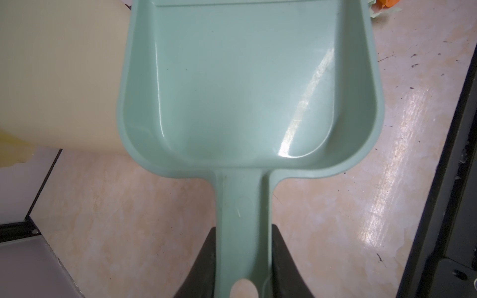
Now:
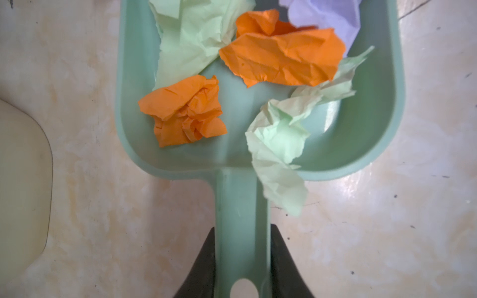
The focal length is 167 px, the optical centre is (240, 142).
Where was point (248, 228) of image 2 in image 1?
moved
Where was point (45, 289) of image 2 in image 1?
[148, 177]
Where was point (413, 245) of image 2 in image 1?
[376, 159]
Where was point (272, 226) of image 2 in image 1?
on the gripper
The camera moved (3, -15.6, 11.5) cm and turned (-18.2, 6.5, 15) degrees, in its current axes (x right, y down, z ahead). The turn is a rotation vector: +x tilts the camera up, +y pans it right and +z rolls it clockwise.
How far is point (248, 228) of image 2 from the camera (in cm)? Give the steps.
Same point in image 1: it moved, so can't triangulate
Depth ≈ 7.6 cm
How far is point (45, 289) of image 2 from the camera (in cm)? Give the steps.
Same point in image 1: (148, 177)
Lens distortion: small, but non-square pixels can throw off triangulation
Depth ≈ 20.4 cm
